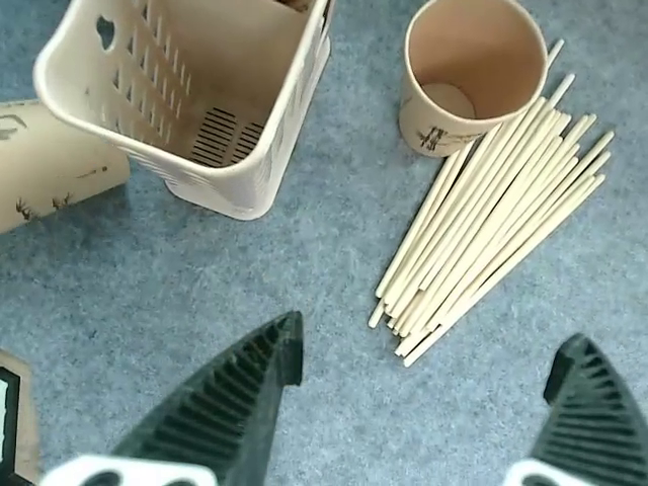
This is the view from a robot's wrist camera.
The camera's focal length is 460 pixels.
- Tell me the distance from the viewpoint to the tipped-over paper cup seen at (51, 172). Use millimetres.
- 236 millimetres.
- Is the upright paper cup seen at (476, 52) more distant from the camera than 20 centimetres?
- Yep.
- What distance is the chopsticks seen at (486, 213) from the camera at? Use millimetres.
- 308 millimetres.
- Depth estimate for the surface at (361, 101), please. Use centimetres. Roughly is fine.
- 32 centimetres.
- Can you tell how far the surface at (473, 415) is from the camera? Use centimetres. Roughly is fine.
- 31 centimetres.
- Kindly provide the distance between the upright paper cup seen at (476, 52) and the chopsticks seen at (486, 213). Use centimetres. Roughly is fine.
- 10 centimetres.
